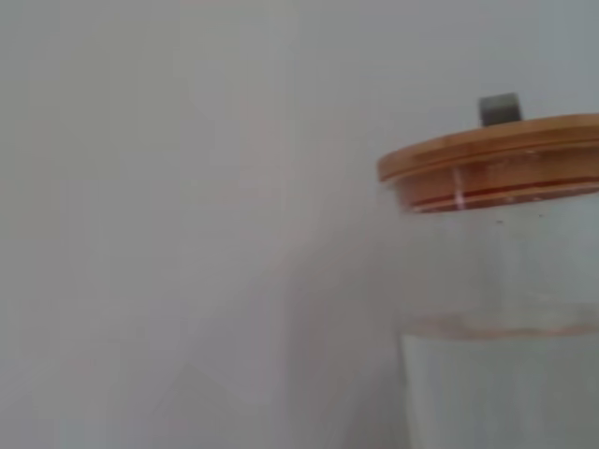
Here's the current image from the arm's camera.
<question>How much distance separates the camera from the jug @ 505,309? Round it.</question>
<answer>29 cm.</answer>
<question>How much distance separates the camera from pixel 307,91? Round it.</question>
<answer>43 cm.</answer>
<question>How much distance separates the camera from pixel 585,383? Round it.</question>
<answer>26 cm.</answer>
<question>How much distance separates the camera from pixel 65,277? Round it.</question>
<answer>40 cm.</answer>
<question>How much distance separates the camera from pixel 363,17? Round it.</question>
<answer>44 cm.</answer>
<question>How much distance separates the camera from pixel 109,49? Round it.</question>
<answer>43 cm.</answer>
